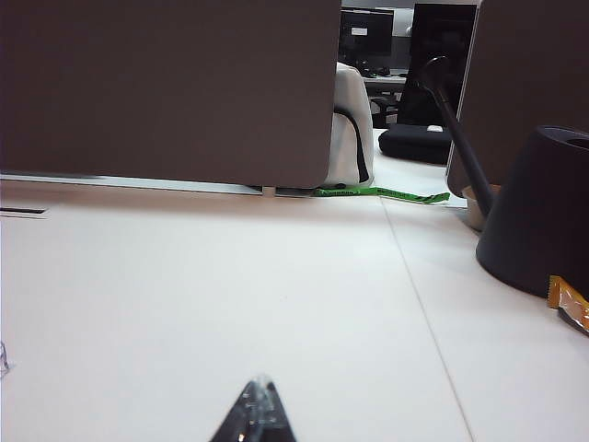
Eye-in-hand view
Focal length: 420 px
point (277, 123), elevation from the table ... 130 millimetres
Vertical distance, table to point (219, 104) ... 154 millimetres
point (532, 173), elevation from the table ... 128 millimetres
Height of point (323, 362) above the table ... 0 millimetres
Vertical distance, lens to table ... 250 millimetres
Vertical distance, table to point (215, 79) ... 191 millimetres
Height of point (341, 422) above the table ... 0 millimetres
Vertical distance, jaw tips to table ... 178 millimetres
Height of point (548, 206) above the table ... 101 millimetres
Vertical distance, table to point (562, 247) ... 63 millimetres
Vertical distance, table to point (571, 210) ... 103 millimetres
